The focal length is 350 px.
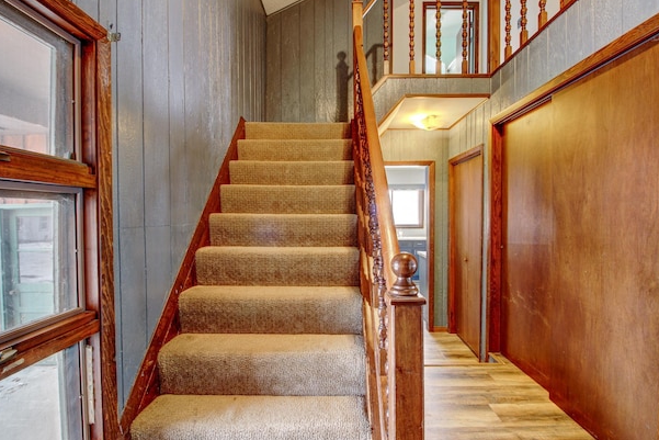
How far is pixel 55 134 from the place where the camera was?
3.45ft

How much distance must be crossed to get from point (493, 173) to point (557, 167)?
0.79 meters

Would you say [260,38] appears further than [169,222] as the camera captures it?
Yes

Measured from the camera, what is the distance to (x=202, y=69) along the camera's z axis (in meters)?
2.07

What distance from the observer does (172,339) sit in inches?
65.1

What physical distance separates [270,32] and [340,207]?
9.13 feet

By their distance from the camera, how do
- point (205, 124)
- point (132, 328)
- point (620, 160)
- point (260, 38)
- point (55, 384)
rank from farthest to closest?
1. point (260, 38)
2. point (205, 124)
3. point (620, 160)
4. point (132, 328)
5. point (55, 384)

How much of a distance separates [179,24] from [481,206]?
2715 millimetres

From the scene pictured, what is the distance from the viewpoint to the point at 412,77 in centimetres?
288

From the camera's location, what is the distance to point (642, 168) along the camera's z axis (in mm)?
1528

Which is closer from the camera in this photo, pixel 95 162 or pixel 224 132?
pixel 95 162

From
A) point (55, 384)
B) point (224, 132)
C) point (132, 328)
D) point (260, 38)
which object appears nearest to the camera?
point (55, 384)

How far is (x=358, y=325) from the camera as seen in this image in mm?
1700

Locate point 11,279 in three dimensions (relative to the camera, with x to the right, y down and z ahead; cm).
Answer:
(-82, 15, 92)

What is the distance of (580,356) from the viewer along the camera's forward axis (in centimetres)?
194

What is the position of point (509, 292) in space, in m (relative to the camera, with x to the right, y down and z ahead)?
(1.48, 0.60, 2.85)

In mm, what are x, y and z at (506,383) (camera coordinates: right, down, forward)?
(1255, 1160, 2450)

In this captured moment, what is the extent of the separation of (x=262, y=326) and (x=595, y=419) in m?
1.82

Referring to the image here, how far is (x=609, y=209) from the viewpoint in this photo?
172cm

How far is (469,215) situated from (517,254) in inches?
36.9

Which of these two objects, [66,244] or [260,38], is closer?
[66,244]

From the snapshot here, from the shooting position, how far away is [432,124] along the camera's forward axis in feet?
11.5

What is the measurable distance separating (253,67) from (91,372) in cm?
301
